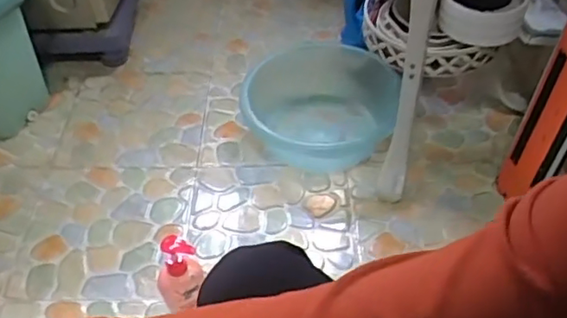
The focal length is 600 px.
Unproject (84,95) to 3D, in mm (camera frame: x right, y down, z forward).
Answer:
(-469, -150, 1422)

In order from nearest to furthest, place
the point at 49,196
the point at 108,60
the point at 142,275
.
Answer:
the point at 142,275, the point at 49,196, the point at 108,60

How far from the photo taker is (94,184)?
47.79 inches

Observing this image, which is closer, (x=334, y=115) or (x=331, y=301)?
(x=331, y=301)

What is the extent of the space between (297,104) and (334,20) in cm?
49.0

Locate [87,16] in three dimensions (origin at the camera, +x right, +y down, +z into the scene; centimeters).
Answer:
(-45.6, -33.1, 140.7)

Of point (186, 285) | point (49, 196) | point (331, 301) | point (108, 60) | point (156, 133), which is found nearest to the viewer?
point (331, 301)

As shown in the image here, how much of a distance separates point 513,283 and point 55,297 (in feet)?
3.122

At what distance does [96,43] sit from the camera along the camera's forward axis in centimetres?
146.6

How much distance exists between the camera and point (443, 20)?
1.050 m

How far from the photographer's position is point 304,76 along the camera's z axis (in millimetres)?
1358

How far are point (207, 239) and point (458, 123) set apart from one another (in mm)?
606

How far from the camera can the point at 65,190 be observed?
119.6 cm

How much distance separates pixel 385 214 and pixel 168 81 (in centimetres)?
63.8

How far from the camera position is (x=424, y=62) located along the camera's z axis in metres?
1.043

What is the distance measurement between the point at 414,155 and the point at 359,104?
19.4 centimetres

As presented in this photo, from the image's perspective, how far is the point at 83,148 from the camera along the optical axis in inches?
50.65

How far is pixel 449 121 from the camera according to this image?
1320 mm

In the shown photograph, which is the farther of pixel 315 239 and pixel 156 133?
pixel 156 133

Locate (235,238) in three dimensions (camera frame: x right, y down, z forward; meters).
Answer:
(-0.088, 0.145, 1.108)

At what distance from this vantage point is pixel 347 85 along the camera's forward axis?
53.70 inches

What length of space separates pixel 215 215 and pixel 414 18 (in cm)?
50.8

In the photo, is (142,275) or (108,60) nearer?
(142,275)
